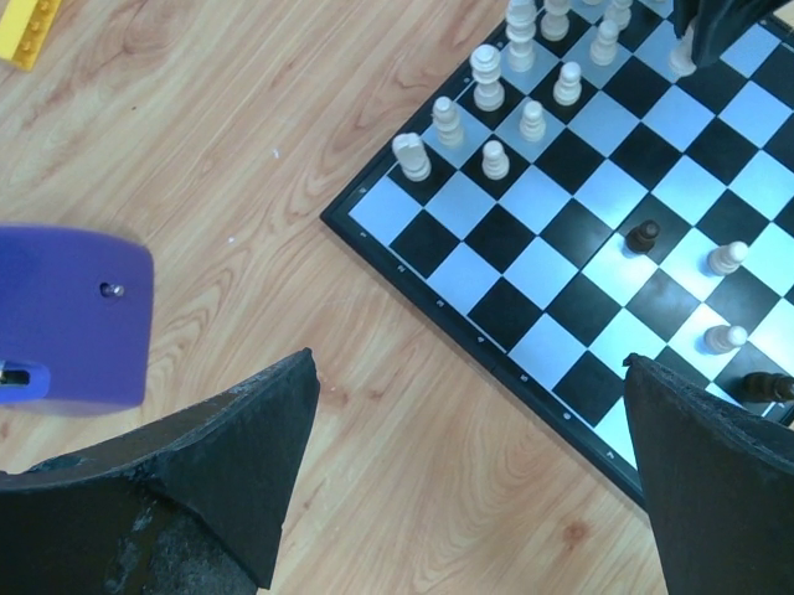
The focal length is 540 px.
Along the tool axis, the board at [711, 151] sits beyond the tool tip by 7 in.
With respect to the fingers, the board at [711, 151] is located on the right.
